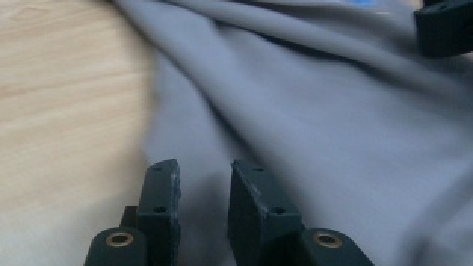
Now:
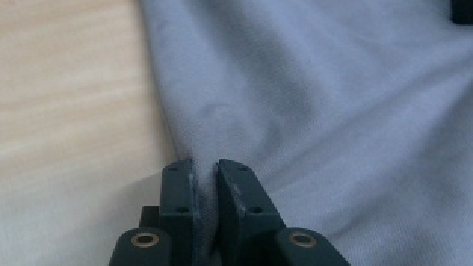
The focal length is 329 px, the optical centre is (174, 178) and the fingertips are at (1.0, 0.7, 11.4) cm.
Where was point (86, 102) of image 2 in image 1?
[108, 85]
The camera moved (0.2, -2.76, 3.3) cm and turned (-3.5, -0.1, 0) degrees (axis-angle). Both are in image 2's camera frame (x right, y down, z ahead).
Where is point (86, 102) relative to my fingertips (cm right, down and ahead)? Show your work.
Same point in image 1: (108, 85)
Lens distortion: small
With the camera's turn undone = (108, 85) rotated by (3.5, 0.1, 0) degrees = (107, 63)
Shift in y = 63 - 102 = -39 px
Pixels from centre = 63 - 178 = -115 px
Depth = (focal length * move down - pixels from centre * move ahead) / shift = (329 * (-2.76) - (-115) * 3.3) / (-39) = (-908.04 - (-379.5)) / (-39) = -528.54 / (-39) = 13.6 cm
Right of the camera = (x - centre x) * depth / focal length = (86 - 174) * 13.6 / 329 = -3.6 cm
Down from the camera = (y - centre y) * depth / focal length = (102 - 178) * 13.6 / 329 = -3.1 cm
From the fingertips = (right, down, depth) - fingertips = (-3.6, -3.1, 13.6) - (1.0, 0.7, 11.4) = (-4.6, -3.8, 2.2) cm
Is that point where the fingertips would close? no
